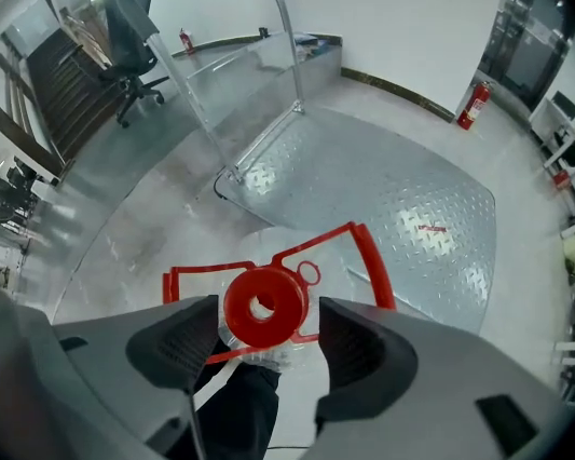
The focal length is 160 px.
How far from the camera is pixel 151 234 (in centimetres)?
67.3

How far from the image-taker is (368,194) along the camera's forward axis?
19.60 inches

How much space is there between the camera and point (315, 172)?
542mm

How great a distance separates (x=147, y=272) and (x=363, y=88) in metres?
1.965

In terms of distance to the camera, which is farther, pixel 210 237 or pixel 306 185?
pixel 210 237

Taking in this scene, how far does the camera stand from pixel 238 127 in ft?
2.438

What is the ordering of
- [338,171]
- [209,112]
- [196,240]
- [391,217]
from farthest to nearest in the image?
[196,240]
[338,171]
[391,217]
[209,112]

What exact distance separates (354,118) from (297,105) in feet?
0.893

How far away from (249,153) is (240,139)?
1.046 ft

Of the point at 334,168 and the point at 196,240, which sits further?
the point at 196,240

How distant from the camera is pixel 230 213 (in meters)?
0.722

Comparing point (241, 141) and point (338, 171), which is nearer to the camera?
point (338, 171)

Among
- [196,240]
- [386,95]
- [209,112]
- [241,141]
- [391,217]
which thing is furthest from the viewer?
[386,95]

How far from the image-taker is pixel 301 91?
58.7 cm

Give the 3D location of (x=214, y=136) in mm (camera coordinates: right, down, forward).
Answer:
(-194, -252, 373)

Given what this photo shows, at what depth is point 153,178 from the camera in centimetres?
53.5

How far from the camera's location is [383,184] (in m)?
0.506

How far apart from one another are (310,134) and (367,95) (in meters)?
0.917

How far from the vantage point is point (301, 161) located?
56.1 centimetres

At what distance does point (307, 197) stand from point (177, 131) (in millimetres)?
689

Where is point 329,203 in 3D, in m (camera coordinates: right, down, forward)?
(0.131, -0.081, 0.500)

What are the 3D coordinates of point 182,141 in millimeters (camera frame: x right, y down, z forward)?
(-438, -373, 552)

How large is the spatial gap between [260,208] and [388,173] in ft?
1.528
